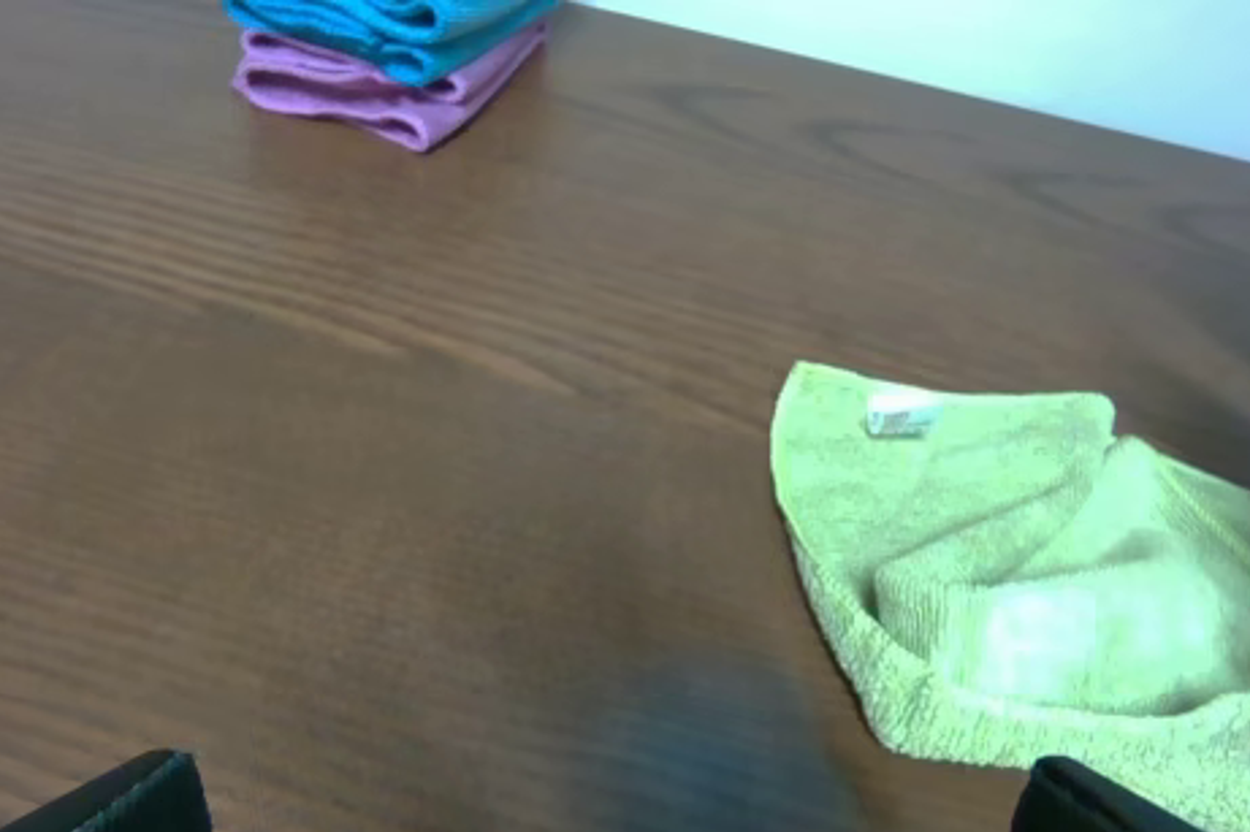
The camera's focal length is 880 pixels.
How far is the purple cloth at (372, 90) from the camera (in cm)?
42.3
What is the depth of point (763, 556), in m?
0.284
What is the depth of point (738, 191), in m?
0.434
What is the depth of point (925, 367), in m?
0.363
